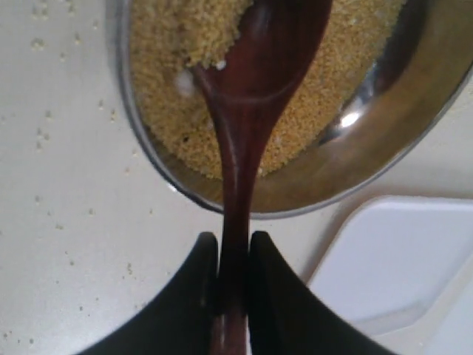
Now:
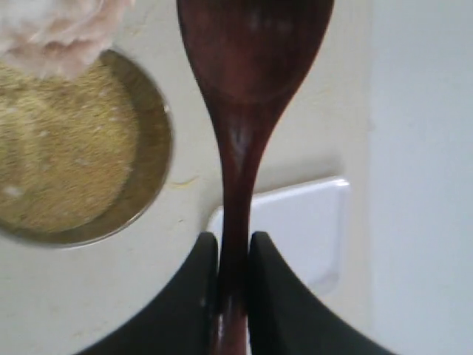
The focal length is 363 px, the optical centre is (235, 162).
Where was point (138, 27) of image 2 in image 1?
out of view
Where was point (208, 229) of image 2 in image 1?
[343, 222]
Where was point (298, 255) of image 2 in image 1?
[402, 278]
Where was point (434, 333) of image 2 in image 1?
out of view
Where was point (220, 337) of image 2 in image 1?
moved
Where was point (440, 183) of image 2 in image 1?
out of view
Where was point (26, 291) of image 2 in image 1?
[109, 234]
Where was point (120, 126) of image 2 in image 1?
[373, 30]
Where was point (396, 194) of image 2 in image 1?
out of view
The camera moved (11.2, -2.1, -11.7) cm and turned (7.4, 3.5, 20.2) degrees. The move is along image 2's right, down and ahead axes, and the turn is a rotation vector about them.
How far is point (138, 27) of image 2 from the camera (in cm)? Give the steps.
In image 1: out of view, so can't triangulate
Depth ≈ 29.9 cm
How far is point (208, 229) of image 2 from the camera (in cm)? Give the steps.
In image 1: (343, 222)
Lens distortion: small
With the camera's turn undone = (343, 222) rotated by (-7.4, -3.5, -20.2) degrees = (344, 231)
Disparity in x = 344 - 208 = 136 px
Pixels from centre = 344 - 235 = 109 px
Depth = (focal length * move right - pixels from centre * move ahead) / disparity = (363 * 11.2 - 109 * (-11.7)) / 136 = (4065.6 - (-1275.3)) / 136 = 5340.9 / 136 = 39.3 cm
